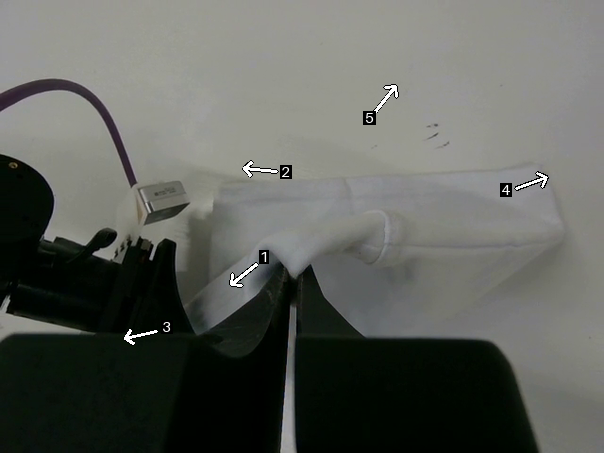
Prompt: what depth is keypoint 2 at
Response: 15.4 inches

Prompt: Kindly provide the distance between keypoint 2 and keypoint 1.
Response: 4.9 inches

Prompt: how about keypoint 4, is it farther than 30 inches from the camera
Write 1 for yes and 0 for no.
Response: 0

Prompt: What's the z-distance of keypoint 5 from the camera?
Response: 14.6 inches

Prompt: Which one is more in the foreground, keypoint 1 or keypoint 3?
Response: keypoint 3

